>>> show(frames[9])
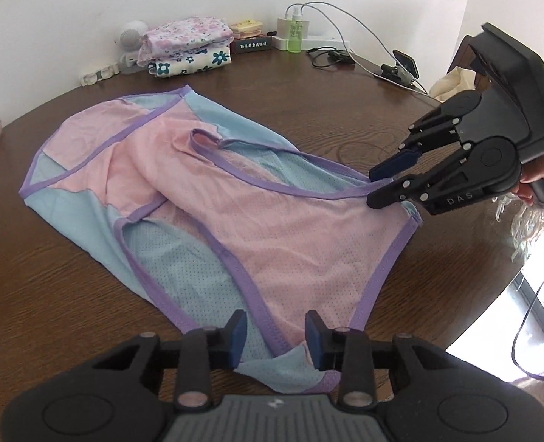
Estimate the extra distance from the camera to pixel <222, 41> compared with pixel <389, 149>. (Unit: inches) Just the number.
5.6
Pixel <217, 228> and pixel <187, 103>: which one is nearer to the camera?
pixel <217, 228>
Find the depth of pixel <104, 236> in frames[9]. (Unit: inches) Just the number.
8.6
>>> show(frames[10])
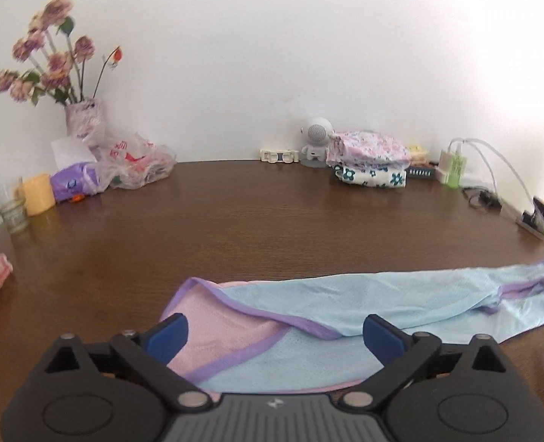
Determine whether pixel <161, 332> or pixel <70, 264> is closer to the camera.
pixel <161, 332>
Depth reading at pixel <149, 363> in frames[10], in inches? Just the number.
2.7
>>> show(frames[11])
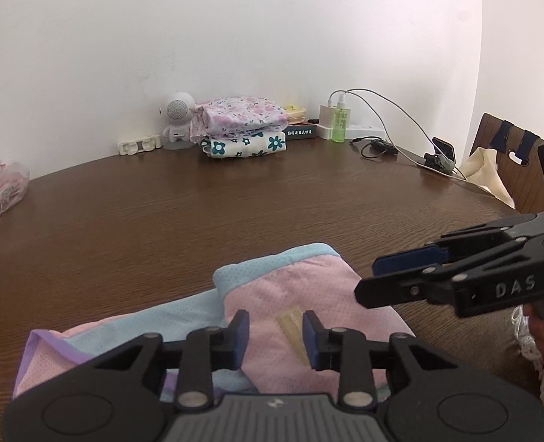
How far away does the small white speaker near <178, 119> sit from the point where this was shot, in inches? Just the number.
22.6
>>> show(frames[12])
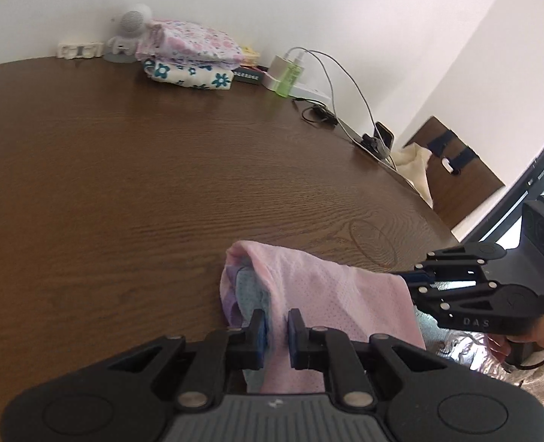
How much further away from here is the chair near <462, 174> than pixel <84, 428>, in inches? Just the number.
31.7
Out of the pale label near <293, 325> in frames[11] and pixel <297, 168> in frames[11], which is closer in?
pale label near <293, 325> in frames[11]
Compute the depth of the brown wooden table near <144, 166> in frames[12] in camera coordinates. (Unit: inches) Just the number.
9.8
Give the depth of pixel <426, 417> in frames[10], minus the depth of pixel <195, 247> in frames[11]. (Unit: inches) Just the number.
-9.4
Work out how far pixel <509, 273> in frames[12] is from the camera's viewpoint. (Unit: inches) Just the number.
7.0
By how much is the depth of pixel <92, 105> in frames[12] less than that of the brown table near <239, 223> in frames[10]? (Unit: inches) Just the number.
5.6
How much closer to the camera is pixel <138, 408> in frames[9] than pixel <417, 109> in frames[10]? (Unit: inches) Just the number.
25.7
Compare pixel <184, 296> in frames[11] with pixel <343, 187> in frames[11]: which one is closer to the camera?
pixel <184, 296> in frames[11]
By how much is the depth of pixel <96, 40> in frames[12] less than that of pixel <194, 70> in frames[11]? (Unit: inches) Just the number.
7.0
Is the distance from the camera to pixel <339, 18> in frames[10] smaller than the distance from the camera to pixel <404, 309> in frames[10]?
No
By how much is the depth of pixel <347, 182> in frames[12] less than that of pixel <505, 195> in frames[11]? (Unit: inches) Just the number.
9.5
